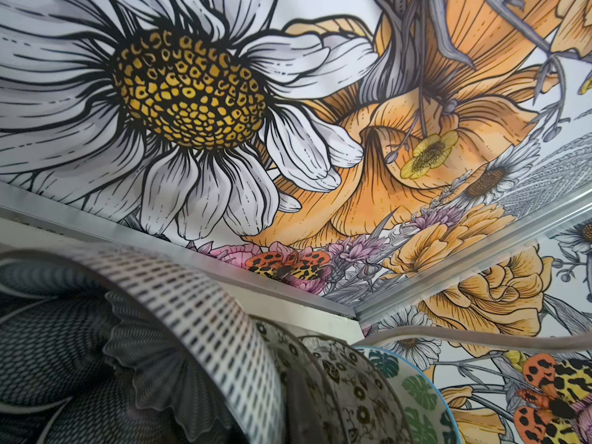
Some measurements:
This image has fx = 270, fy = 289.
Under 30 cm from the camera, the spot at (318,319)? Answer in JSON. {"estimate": false}
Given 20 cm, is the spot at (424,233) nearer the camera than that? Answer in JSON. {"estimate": false}
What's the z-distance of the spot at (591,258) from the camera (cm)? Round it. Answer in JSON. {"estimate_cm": 49}
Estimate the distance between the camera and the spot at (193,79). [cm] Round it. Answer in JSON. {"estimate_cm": 18}
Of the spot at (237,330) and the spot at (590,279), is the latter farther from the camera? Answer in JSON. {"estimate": true}
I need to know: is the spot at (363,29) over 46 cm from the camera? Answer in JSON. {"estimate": false}
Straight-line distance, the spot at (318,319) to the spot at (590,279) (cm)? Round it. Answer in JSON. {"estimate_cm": 45}
